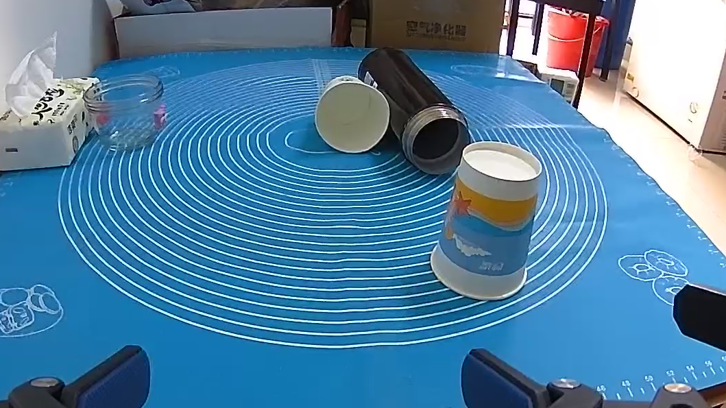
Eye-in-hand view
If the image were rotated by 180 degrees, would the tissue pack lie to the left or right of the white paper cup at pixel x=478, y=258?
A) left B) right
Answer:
B
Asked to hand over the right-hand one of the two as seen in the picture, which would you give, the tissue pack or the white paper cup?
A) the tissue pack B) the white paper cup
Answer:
B
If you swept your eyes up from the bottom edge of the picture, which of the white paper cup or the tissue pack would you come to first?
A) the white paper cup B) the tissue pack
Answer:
A
